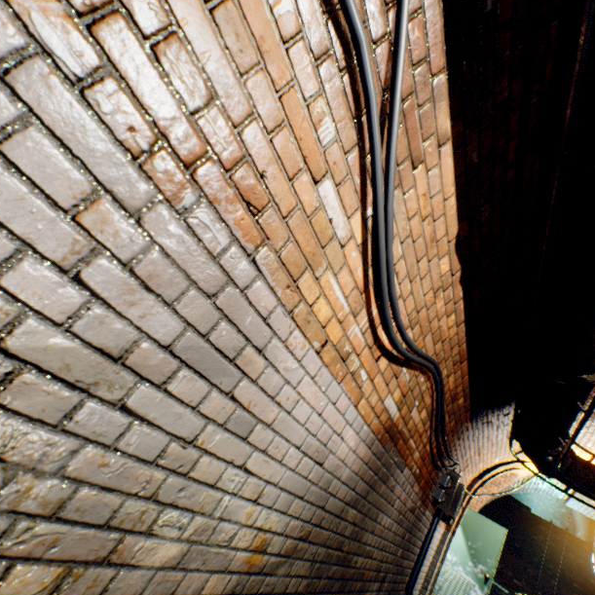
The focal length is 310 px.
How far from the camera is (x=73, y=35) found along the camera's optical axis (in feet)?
1.91

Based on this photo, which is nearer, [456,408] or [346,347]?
[346,347]

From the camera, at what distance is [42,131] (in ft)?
1.91

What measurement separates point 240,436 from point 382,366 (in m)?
1.08

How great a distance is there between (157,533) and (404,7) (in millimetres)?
1930

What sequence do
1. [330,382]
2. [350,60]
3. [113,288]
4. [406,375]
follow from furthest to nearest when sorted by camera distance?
1. [406,375]
2. [330,382]
3. [350,60]
4. [113,288]

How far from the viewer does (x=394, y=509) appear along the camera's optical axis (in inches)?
119

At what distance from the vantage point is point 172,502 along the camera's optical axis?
1.02 m

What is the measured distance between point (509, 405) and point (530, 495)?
1036 inches

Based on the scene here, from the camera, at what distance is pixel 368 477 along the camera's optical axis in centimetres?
228

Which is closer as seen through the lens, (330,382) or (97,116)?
(97,116)

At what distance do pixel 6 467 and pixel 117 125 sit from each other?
0.77m

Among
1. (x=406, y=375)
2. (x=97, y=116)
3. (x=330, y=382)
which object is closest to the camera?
(x=97, y=116)

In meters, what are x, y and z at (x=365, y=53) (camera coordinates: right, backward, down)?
(0.22, -1.01, -0.79)

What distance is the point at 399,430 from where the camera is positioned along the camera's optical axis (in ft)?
8.25

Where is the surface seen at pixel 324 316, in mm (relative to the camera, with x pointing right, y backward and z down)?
(121, -1376, 82)

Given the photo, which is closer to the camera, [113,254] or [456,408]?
[113,254]

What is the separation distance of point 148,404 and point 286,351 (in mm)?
541

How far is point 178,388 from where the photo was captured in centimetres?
93

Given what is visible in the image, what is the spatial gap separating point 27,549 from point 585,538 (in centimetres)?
2809

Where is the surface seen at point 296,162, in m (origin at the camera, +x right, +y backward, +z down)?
(0.00, -1.03, -0.45)

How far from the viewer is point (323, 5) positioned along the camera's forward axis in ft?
3.05

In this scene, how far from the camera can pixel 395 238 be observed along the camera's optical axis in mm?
1599
